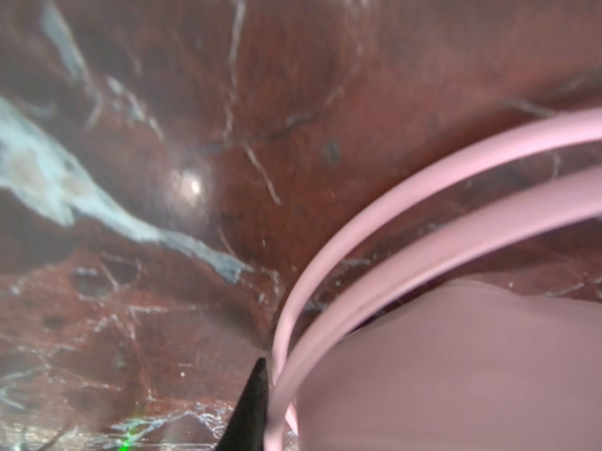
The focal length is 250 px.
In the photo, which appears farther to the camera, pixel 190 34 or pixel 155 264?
pixel 155 264

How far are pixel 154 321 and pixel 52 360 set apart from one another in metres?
0.050

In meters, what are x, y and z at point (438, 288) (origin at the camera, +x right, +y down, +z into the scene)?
(0.048, 0.021, 0.091)

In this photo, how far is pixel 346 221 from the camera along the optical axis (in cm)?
7.3

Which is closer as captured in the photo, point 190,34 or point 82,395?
point 190,34

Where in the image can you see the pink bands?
(412, 190)

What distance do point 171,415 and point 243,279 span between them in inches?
3.96

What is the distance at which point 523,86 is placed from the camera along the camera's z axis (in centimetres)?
5.8

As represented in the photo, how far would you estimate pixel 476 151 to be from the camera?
0.208 ft

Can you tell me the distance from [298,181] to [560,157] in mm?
68

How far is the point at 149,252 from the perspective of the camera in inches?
2.88

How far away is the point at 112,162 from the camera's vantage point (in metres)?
0.059

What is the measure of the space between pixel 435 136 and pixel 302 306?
0.062m

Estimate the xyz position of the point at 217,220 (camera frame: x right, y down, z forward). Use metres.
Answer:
(-0.023, -0.001, 0.069)

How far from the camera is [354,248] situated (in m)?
0.078

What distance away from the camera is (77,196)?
2.45 inches

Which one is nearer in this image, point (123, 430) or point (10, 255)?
point (10, 255)

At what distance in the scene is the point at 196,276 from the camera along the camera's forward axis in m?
0.079
